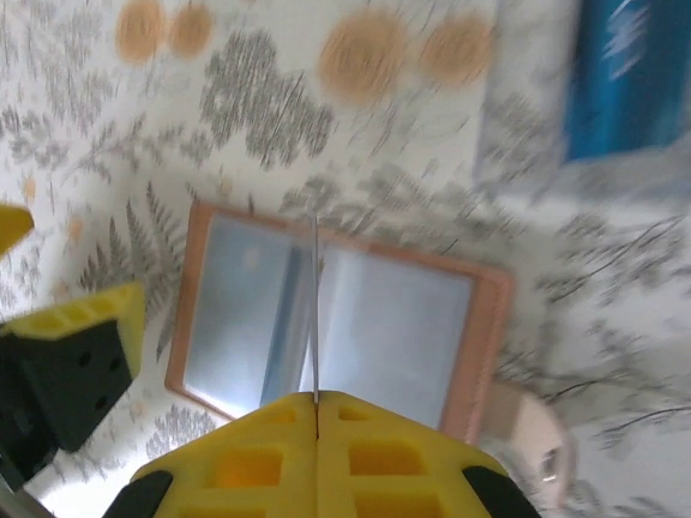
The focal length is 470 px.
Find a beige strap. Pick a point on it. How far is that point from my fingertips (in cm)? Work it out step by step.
Where the fingertips would meet: at (316, 416), depth ≈ 9.3 cm
Beige strap: at (518, 419), depth ≈ 17.5 cm
Ahead = object depth - fingertip depth = 17.5 - 9.3 = 8.2 cm
Right of the fingertips ≈ 7.7 cm
Down from the fingertips ≈ 3.3 cm
Distance = √(ahead² + right² + down²) = √(8.2² + 7.7² + 3.3²) = 11.7 cm
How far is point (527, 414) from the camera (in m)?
0.17
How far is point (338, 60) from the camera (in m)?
0.21
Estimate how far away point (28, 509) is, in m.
0.33
